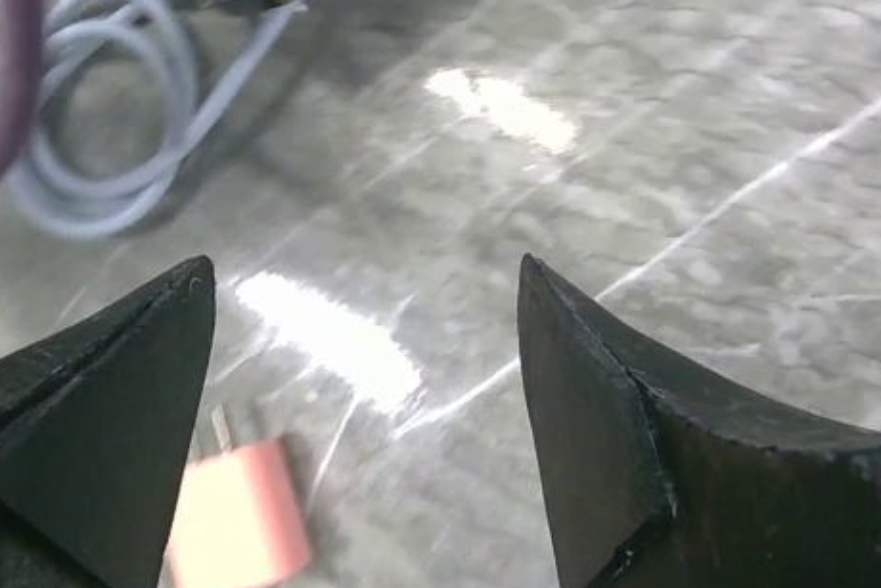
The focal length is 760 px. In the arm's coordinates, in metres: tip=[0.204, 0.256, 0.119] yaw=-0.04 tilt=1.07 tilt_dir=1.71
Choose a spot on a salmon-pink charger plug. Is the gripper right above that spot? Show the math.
Salmon-pink charger plug: at (240, 541)
Spot straight below the gripper: (477, 289)
Gap right in the picture ≈ -0.071 m
Gap up in the picture ≈ -0.079 m
Picture right, in the arm's axes = (cos(yaw), sin(yaw)) = (cos(-0.04), sin(-0.04)) = (0.999, -0.040)
Picture up, in the arm's axes = (-sin(yaw), cos(yaw)) = (0.040, 0.999)
Move = gap right * picture right + gap up * picture up = -0.071 * (0.999, -0.040) + (-0.079) * (0.040, 0.999) = (-0.074, -0.076) m
Target = tip + move = (0.204, 0.256) + (-0.074, -0.076) = (0.130, 0.180) m
Distance to move = sqrt((-0.074)^2 + (-0.076)^2) = 0.106 m
Lined up (within 0.02 m)? 0.106 >= 0.02, so no
